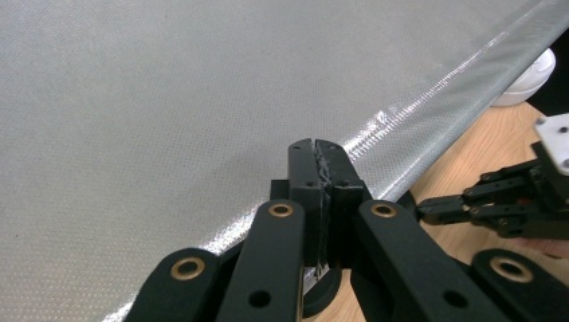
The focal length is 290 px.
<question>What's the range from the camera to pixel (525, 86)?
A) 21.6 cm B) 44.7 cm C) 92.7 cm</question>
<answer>B) 44.7 cm</answer>
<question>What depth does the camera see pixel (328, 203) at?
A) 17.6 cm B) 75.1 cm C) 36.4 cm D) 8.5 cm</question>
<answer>D) 8.5 cm</answer>
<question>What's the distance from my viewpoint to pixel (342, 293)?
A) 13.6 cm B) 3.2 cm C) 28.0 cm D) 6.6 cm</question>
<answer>C) 28.0 cm</answer>
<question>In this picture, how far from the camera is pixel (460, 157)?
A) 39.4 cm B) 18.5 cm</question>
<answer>A) 39.4 cm</answer>
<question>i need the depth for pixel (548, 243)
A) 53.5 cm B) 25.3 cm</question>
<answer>B) 25.3 cm</answer>
